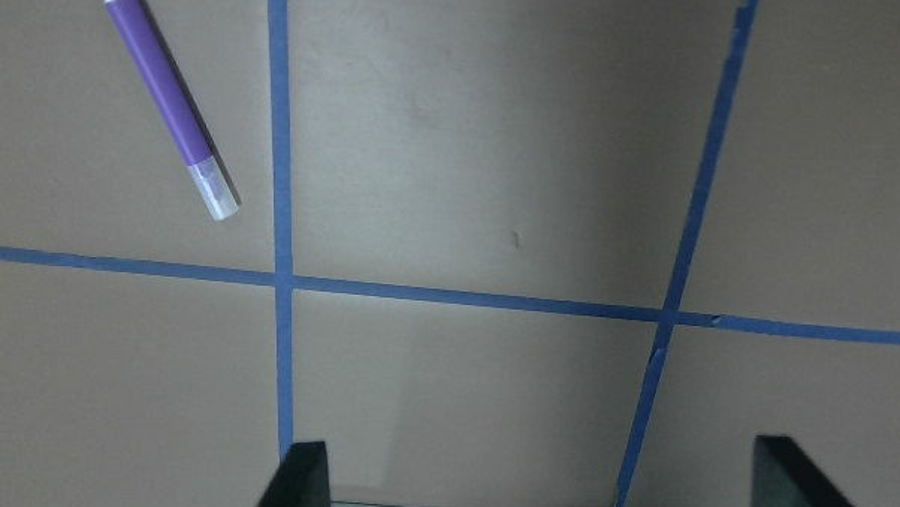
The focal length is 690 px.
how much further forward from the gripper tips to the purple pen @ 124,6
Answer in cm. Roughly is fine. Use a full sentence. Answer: In the gripper's forward direction, the gap from the tips to the purple pen @ 124,6 measures 20 centimeters.
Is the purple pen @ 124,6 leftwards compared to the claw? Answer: Yes
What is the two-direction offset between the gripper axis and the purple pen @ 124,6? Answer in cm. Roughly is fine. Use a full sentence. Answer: Aligning the claw with the purple pen @ 124,6 in the tool frame takes 19 centimeters left and 13 centimeters up.
